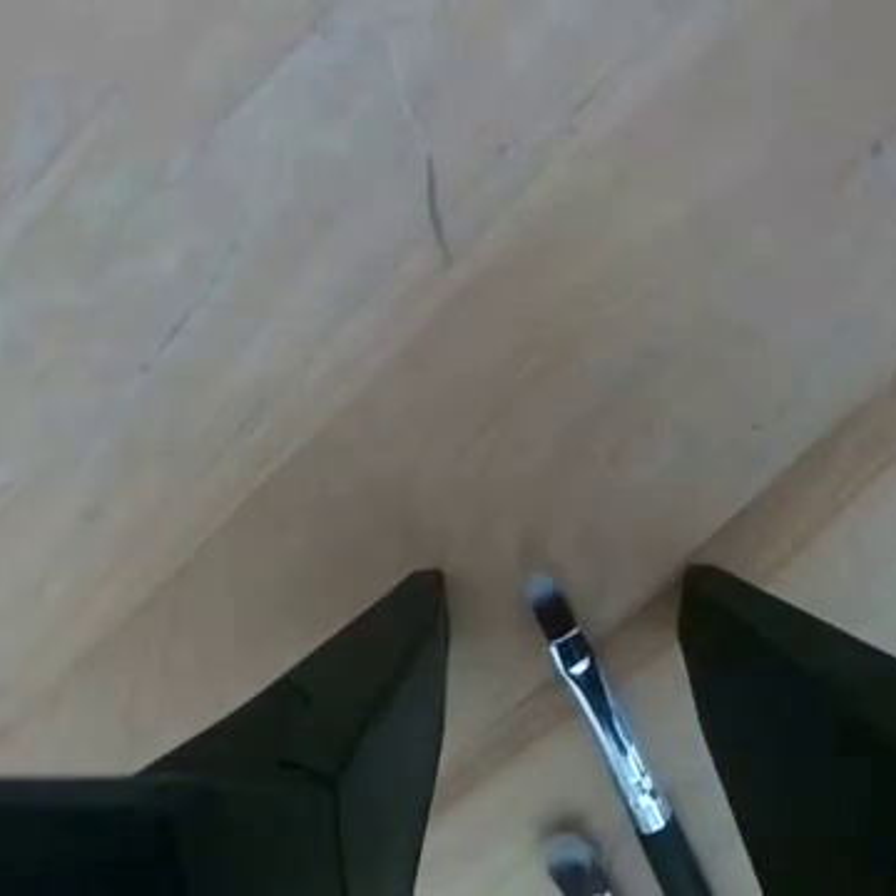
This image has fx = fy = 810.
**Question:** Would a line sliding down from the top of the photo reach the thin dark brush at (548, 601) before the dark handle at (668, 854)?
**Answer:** yes

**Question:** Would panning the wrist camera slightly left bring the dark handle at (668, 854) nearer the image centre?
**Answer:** no

